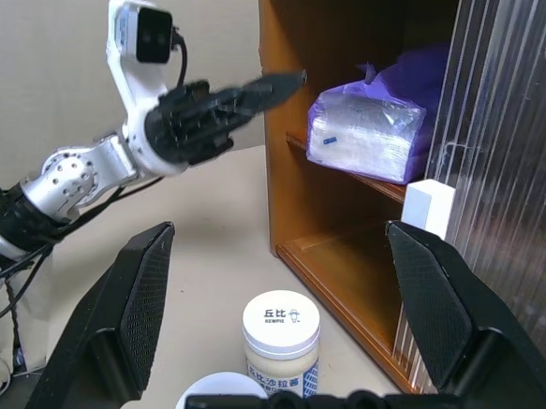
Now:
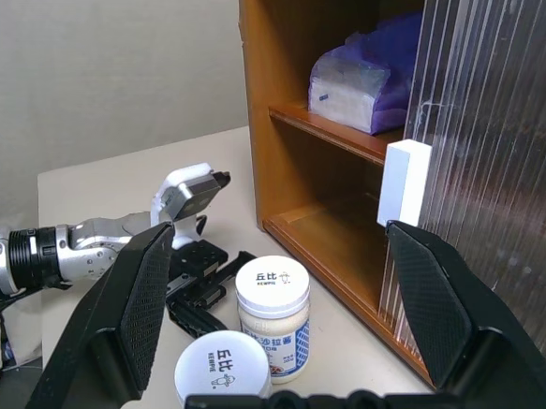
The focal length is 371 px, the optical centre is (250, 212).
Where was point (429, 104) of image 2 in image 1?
[453, 144]
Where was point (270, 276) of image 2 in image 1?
[279, 313]
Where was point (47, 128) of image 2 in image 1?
[69, 140]
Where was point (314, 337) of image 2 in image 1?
[323, 375]
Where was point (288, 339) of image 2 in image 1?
[296, 381]
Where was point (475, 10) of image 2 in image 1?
[506, 51]
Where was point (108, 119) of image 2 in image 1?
hidden
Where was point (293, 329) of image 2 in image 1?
[301, 371]
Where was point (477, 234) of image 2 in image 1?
[502, 286]
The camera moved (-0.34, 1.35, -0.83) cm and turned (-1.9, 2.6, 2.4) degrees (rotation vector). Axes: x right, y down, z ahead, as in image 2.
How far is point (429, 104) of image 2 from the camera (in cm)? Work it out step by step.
Match in image 1: (453, 144)
Lens distortion: small
Corrected for the turn = (453, 144) rotated by (1.9, -2.6, -2.4) degrees = (430, 125)
Parallax in y = 125 - 104 = 21 px
Pixels from centre = 125 - 212 = -87 px
Depth = (focal length * move down - pixels from centre * move ahead) / parallax = (371 * 1.35 - (-87) * (-0.83)) / 21 = (500.85 - 72.21) / 21 = 428.64 / 21 = 20.4 cm
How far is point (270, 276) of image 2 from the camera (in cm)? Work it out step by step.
Match in image 1: (279, 313)
Lens distortion: small
Corrected for the turn = (279, 313) rotated by (1.9, -2.6, -2.4) degrees = (266, 299)
Parallax in y = 299 - 276 = 23 px
Pixels from centre = 299 - 212 = 87 px
Depth = (focal length * move down - pixels from centre * move ahead) / parallax = (371 * 1.35 - 87 * (-0.83)) / 23 = (500.85 - (-72.21)) / 23 = 573.06 / 23 = 24.9 cm
